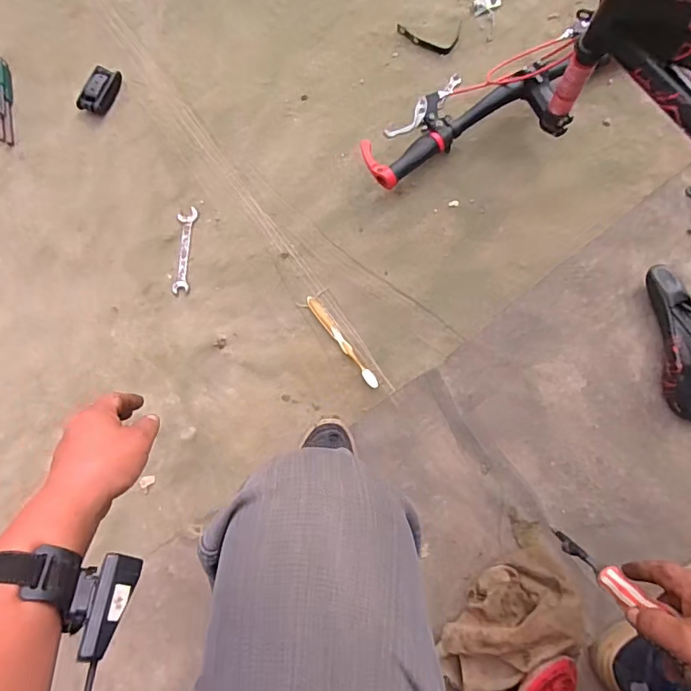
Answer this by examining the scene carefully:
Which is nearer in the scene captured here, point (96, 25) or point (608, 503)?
point (608, 503)

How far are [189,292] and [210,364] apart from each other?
0.417 ft

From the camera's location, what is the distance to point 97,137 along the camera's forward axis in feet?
2.691

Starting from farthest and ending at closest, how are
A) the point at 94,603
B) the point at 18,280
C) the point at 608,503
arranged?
the point at 18,280 → the point at 608,503 → the point at 94,603

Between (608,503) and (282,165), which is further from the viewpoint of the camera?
(282,165)

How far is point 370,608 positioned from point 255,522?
7.6cm

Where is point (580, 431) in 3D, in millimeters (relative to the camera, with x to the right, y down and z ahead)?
(348, 127, 710)

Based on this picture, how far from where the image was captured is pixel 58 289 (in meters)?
0.793

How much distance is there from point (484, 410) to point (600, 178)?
17.16 inches

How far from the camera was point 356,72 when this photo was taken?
83.1 centimetres

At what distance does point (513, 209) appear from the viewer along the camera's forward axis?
2.569 feet

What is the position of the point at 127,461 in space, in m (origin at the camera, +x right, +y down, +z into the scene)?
(-0.185, 0.099, 0.406)

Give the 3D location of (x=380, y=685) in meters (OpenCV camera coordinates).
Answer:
(0.018, 0.176, 0.248)

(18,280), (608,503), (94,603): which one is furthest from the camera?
(18,280)

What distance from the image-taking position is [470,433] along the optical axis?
72.3cm

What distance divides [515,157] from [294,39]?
17.32 inches

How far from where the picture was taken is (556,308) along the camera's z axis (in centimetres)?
75.5

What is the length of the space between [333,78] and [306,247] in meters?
0.310

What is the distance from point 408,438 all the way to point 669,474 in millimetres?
385

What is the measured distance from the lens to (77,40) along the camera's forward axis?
85.5 centimetres

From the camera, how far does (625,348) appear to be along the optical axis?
72.8 cm

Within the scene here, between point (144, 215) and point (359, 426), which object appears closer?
point (359, 426)

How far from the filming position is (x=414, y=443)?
0.723 m
